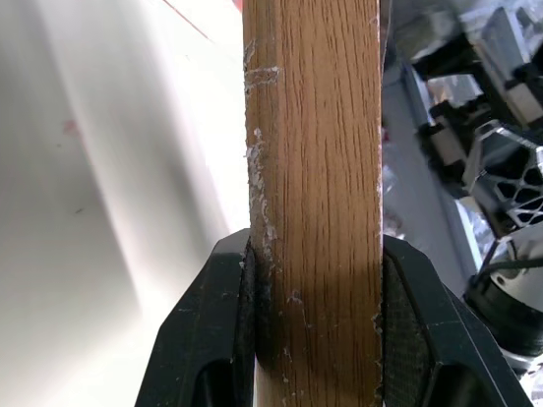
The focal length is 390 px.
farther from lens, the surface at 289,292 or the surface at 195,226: The surface at 195,226
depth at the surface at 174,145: 27 centimetres
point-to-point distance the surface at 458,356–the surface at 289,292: 3 centimetres
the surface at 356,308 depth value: 8 centimetres
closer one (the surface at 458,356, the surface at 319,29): The surface at 458,356
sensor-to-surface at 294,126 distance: 8 centimetres
